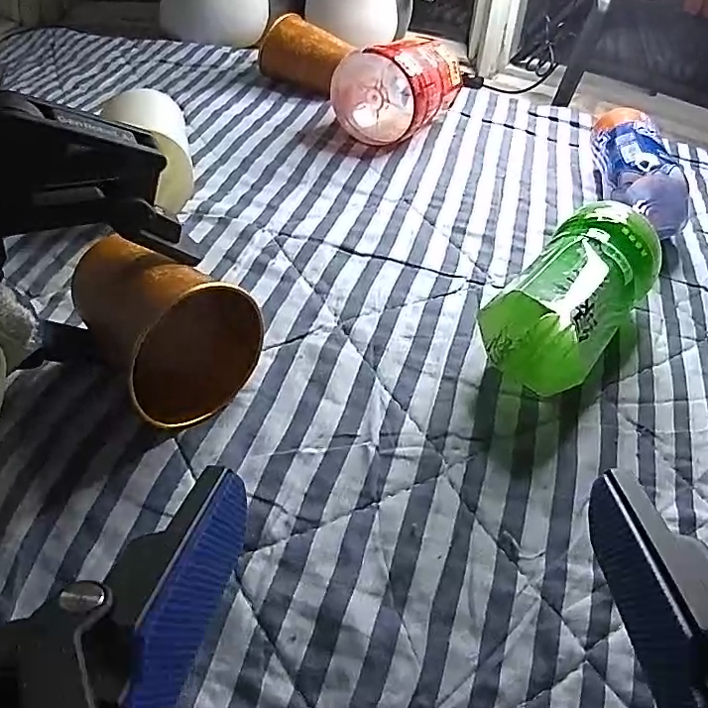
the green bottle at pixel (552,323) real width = 6 cm
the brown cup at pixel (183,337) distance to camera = 29 cm
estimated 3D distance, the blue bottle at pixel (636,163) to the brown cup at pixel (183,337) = 33 cm
